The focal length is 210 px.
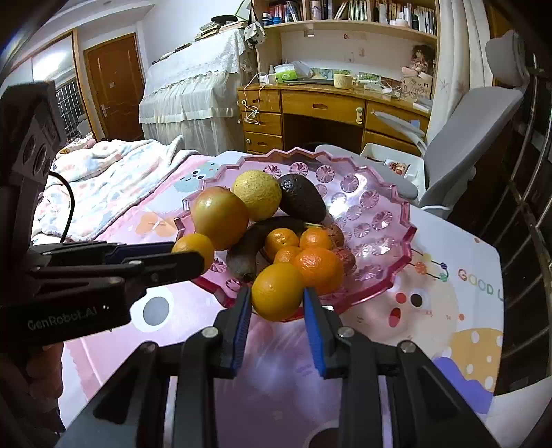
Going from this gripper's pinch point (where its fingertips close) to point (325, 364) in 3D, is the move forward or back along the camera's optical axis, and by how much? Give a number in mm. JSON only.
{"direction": "back", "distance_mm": 62}

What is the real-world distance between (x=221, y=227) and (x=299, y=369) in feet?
0.511

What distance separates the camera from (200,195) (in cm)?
20.4

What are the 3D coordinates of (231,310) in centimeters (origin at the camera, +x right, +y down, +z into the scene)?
(-2.2, 3.6, 9.7)

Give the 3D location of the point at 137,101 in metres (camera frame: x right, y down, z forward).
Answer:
(-2.146, -2.086, 2.209)

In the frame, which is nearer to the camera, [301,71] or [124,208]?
[124,208]

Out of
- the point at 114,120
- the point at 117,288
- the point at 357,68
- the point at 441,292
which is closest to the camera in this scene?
the point at 117,288

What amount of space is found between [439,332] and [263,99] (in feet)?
4.410

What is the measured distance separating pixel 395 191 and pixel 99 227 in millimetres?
823

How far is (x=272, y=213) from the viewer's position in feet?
0.869

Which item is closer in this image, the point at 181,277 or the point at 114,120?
the point at 181,277

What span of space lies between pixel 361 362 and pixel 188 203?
249 millimetres

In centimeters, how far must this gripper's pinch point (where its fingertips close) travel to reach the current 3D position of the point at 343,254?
9.3

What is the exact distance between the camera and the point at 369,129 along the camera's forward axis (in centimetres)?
88.0

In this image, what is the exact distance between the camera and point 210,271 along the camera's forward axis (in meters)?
0.193

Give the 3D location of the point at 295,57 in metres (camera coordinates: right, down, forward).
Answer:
(0.142, -1.414, 1.201)

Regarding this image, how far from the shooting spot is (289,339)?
0.640 feet

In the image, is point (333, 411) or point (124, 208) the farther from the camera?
point (124, 208)

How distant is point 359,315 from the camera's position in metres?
0.205

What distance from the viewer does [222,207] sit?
0.630 ft

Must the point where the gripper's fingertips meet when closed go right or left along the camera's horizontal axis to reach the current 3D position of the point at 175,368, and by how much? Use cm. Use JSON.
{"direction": "left", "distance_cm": 4.0}

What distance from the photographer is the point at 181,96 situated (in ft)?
4.198

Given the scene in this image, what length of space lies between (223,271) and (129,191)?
0.738m

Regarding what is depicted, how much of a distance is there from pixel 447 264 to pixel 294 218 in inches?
9.34

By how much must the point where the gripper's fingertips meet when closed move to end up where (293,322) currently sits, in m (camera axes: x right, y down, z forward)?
(0.016, 0.052, 0.079)

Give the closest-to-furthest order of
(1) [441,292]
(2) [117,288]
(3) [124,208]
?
(2) [117,288], (1) [441,292], (3) [124,208]

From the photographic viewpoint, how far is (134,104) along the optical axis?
2.186 meters
